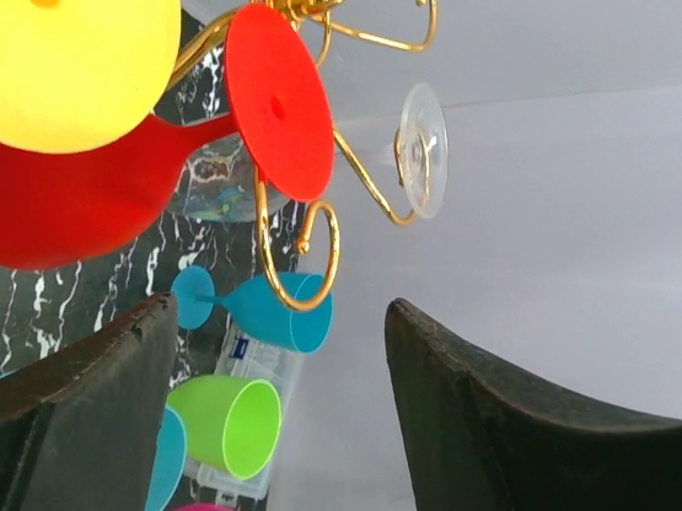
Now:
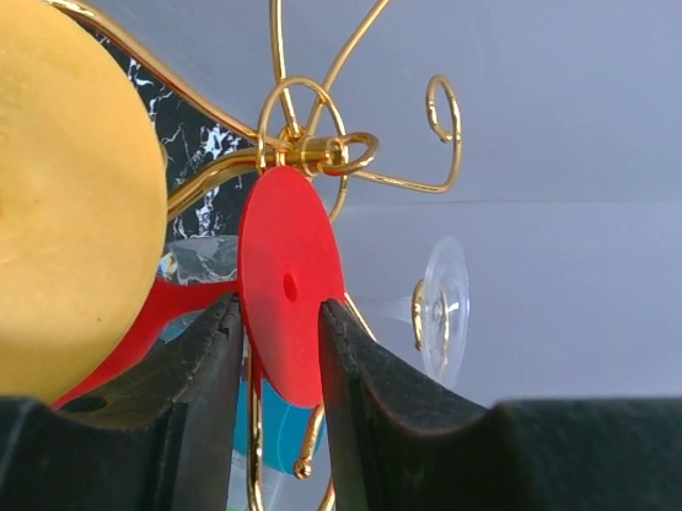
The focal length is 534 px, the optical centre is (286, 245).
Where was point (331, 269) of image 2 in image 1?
[319, 101]
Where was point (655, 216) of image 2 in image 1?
[642, 101]
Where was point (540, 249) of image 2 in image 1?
[531, 144]
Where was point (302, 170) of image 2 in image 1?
[289, 15]
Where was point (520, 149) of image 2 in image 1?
[508, 42]
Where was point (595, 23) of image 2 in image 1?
out of view
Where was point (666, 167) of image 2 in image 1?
[651, 49]
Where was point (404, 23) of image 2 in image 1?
out of view
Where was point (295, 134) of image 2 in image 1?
out of view
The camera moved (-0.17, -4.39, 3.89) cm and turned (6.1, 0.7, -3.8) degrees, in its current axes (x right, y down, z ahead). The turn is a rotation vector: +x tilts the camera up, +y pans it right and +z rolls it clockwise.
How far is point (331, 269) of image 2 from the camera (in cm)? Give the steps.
Match in image 1: (319, 101)
Lens distortion: small
Corrected for the turn = (319, 101) rotated by (-6.1, -0.7, 3.8) degrees = (319, 163)
Parallax in y = 163 - 269 = -106 px
Pixels from centre = 163 - 245 = -82 px
Depth = (focal length * move down - pixels from centre * move ahead) / parallax = (534 * (-4.39) - (-82) * 3.89) / (-106) = (-2344.26 - (-318.98)) / (-106) = -2025.28 / (-106) = 19.1 cm
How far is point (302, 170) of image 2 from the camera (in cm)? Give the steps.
Match in image 1: (289, 15)
Lens distortion: small
Corrected for the turn = (289, 15) rotated by (-6.1, -0.7, 3.8) degrees = (295, 80)
Parallax in y = 80 - 170 = -90 px
Pixels from centre = 80 - 245 = -165 px
Depth = (focal length * move down - pixels from centre * move ahead) / parallax = (534 * (-4.39) - (-165) * 3.89) / (-90) = (-2344.26 - (-641.85)) / (-90) = -1702.41 / (-90) = 18.9 cm
